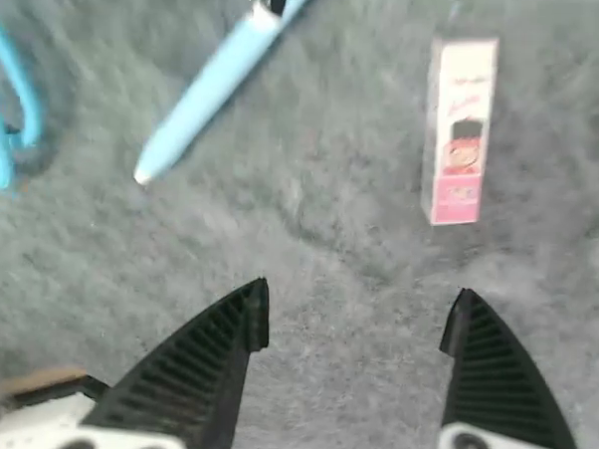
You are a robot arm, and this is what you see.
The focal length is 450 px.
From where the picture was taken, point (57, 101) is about 15.6 centimeters away.
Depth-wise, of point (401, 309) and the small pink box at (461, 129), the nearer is the small pink box at (461, 129).
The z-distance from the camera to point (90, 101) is 15.5 centimeters.
